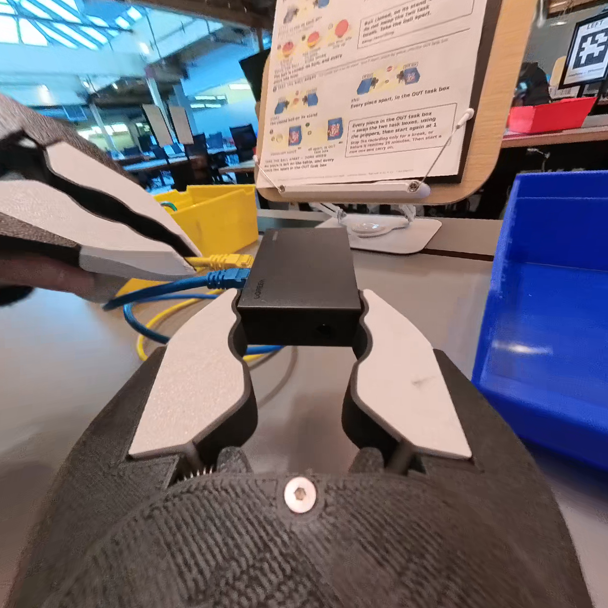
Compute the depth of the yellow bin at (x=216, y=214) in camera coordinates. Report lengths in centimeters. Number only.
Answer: 44.5
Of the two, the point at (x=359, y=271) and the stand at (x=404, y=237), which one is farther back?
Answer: stand at (x=404, y=237)
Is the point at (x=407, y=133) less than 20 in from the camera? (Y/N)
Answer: Y
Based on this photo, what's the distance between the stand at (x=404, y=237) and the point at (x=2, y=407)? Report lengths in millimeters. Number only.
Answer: 537
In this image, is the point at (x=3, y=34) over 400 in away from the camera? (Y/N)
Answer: N
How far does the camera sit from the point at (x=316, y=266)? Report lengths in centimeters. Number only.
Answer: 13.7
